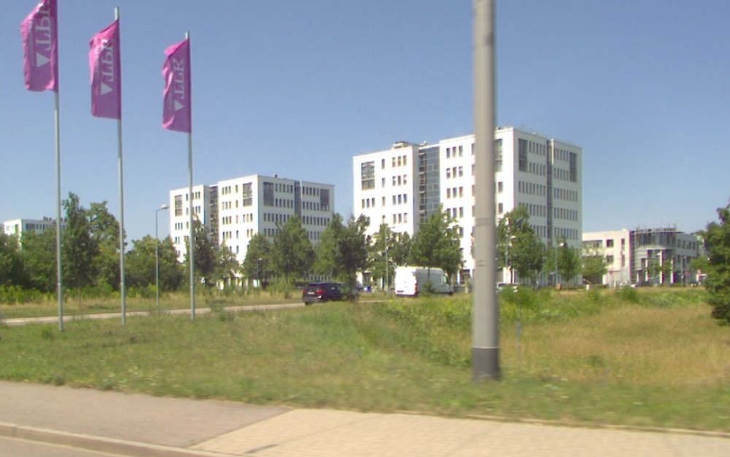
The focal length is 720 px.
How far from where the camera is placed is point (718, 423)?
743 centimetres

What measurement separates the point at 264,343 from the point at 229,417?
35.5ft

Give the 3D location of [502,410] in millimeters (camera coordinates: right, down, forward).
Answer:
(1534, 1998, 8298)

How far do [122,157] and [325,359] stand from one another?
15786mm

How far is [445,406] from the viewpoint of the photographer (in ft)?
28.2

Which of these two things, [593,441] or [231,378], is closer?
[593,441]

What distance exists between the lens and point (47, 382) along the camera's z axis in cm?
1090

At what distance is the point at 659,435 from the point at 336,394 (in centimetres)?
384

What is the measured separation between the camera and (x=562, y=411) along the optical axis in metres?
8.08

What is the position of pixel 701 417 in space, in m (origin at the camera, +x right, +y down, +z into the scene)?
(3.40, 1.88, 7.73)

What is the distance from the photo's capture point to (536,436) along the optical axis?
725 cm

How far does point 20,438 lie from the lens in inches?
297

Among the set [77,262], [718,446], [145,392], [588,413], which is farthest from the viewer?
[77,262]

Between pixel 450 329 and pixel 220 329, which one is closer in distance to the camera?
pixel 220 329

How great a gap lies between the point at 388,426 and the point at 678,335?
1780 inches

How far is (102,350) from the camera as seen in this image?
17.4 m

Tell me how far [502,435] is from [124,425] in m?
4.18

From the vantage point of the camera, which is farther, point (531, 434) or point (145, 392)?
point (145, 392)

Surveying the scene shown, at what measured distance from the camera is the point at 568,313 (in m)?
57.7

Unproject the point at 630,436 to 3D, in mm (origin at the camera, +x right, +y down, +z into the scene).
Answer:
(2555, 1956, 7239)

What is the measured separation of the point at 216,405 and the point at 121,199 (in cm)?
2007

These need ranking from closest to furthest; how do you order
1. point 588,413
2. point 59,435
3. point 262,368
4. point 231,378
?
point 59,435 < point 588,413 < point 231,378 < point 262,368

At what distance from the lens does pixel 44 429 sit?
7584mm
